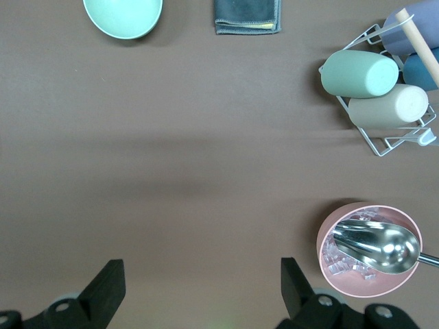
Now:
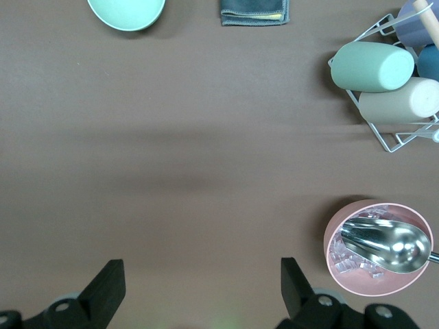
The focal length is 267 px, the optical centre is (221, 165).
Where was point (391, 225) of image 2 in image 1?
[382, 227]
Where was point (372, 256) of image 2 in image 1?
[364, 258]
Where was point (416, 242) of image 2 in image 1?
[406, 243]
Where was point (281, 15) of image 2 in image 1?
[273, 24]
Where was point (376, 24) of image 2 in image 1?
[364, 33]
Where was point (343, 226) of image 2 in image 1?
[336, 228]
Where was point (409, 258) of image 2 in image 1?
[400, 259]
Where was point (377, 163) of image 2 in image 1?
[368, 167]
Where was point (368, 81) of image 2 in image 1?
[356, 87]
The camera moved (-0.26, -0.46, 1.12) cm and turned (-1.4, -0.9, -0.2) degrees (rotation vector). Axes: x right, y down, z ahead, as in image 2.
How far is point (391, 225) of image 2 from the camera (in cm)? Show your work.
Same point in image 1: (382, 227)
Lens distortion: small
Without the rotation = (382, 227) rotated by (1.4, 0.9, 0.2) degrees = (387, 221)
Disparity in x = 387 - 391 = -4 px, too small to triangulate
Estimated depth ≈ 50.3 cm
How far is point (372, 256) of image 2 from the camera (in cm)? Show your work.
Same point in image 1: (364, 258)
Lens distortion: small
Without the rotation = (364, 258) rotated by (1.4, 0.9, 0.2) degrees = (368, 252)
Disparity in x = 368 - 372 = -4 px, too small to triangulate
Estimated depth ≈ 50.4 cm
